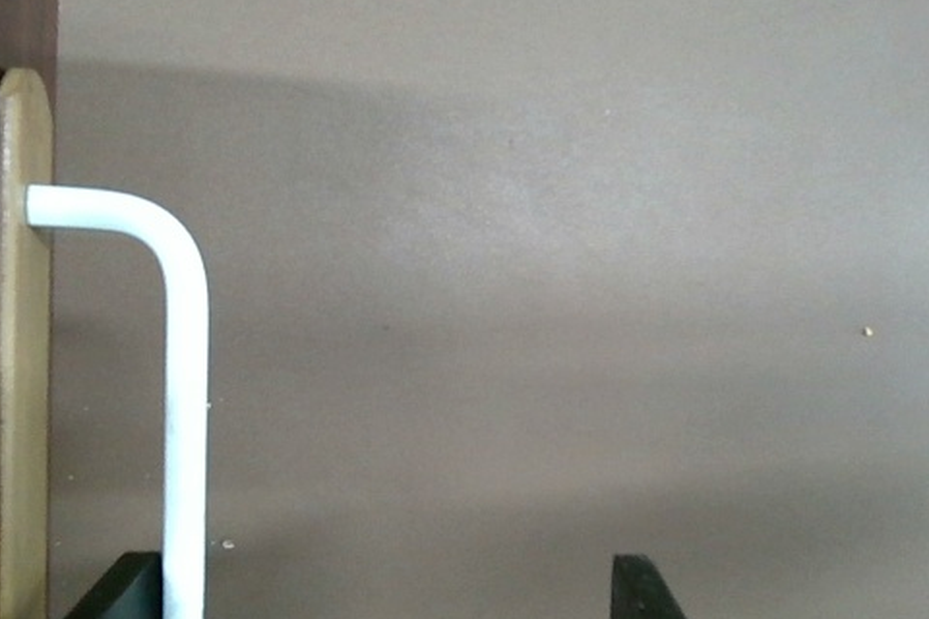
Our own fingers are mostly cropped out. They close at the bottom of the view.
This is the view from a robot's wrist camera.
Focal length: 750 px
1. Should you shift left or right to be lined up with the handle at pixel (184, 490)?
Left.
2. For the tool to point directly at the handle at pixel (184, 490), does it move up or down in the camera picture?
Up.
